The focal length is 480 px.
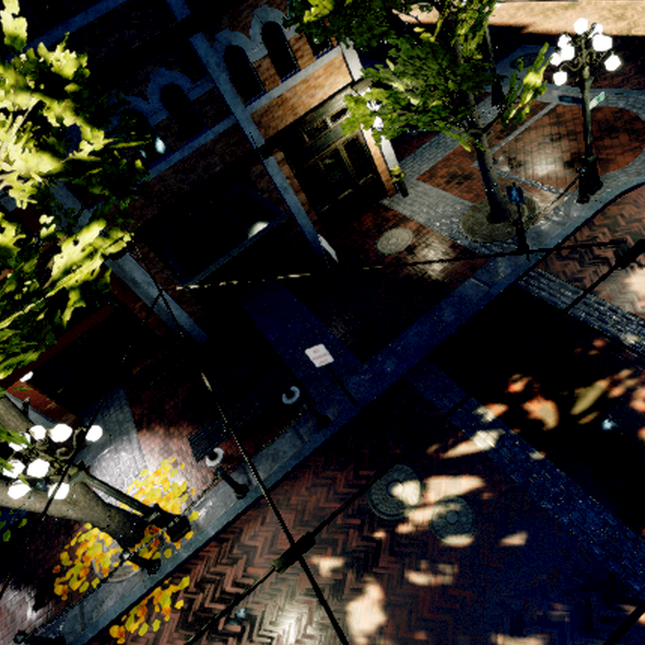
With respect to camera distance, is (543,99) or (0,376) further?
(543,99)

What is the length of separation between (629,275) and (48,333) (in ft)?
31.2

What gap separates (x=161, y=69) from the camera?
10.0 metres

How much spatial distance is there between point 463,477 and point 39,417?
1053 cm

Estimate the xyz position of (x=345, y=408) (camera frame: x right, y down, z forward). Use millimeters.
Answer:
(507, 1711, 9647)

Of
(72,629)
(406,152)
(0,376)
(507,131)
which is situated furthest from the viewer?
(406,152)

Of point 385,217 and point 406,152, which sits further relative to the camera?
point 406,152

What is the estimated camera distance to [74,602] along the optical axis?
9602 mm

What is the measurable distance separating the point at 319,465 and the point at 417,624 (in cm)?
324

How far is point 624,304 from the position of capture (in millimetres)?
8417

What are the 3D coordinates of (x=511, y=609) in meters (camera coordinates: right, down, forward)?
(2.59, 3.89, 6.31)

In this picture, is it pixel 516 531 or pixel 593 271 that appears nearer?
pixel 516 531

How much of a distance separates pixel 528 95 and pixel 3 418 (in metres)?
9.68

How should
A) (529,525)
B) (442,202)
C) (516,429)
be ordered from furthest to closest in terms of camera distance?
(442,202) → (516,429) → (529,525)

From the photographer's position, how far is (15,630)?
9788 millimetres

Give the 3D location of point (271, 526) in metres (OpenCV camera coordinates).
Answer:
(-0.86, 3.68, 8.84)

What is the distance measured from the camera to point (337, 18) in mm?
8119

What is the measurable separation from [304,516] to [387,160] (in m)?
9.33

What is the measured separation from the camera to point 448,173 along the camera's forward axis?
13506 millimetres

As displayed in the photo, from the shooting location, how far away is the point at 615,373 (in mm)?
7687

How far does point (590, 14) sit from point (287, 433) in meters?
18.2

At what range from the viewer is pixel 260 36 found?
411 inches

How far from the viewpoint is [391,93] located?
8.09 metres
